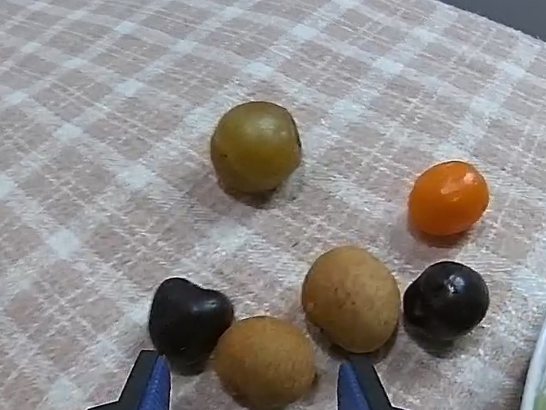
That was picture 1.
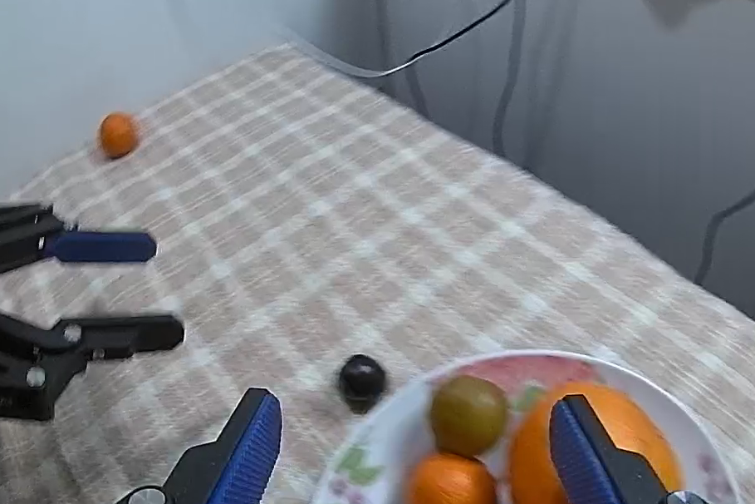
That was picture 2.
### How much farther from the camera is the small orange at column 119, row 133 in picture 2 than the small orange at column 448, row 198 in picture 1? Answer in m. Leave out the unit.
0.232

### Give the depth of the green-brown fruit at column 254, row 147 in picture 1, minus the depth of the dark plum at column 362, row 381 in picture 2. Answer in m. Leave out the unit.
-0.066

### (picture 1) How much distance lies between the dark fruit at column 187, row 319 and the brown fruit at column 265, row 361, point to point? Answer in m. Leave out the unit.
0.026

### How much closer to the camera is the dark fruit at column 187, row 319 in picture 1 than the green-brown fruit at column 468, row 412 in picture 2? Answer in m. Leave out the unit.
0.049

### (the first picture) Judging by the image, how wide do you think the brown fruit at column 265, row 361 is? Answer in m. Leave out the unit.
0.029

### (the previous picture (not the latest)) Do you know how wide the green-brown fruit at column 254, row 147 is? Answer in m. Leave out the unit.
0.032

